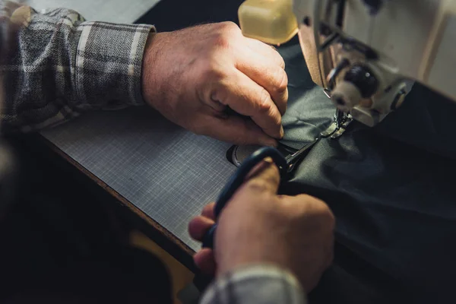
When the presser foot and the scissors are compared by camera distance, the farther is the presser foot.
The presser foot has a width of 15 millimeters.
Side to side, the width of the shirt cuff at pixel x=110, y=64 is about 85 millimeters.
